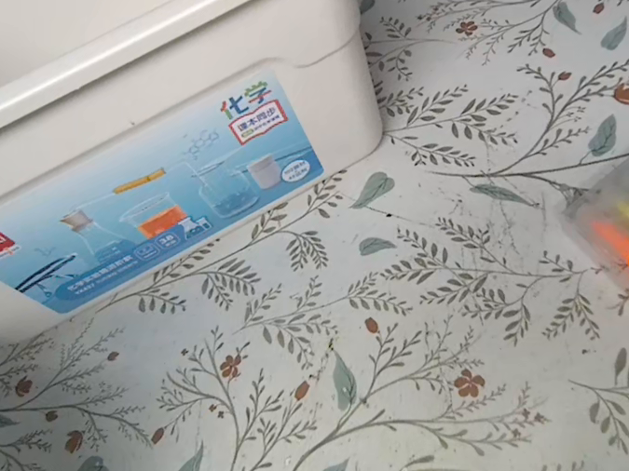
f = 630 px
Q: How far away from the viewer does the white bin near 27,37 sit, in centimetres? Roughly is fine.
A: It's roughly 48 centimetres from the lens.
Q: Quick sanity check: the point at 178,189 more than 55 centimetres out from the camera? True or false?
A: False.
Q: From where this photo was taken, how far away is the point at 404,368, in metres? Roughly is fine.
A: 0.34 metres.
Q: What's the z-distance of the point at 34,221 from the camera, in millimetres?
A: Maybe 346 millimetres.
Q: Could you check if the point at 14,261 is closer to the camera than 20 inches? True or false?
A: True.
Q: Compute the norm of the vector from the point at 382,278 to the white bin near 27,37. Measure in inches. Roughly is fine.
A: 12 inches
